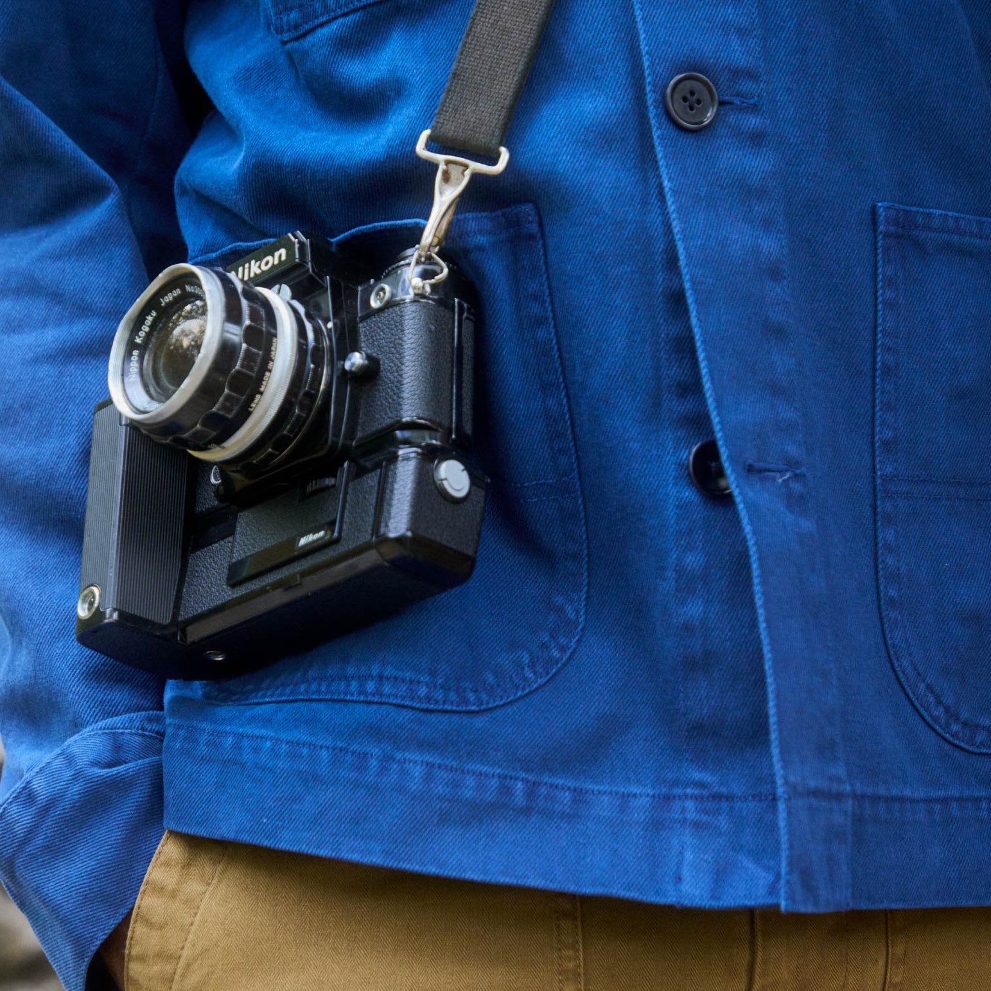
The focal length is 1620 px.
Looking through the camera, the jacket patch pocket at pixel (517, 514) is about 591 mm away.
Looking through the camera, the camera lens at pixel (217, 366) is about 553 mm away.
Looking through the camera, the lens aperture ring at pixel (242, 370) is about 558 mm away.
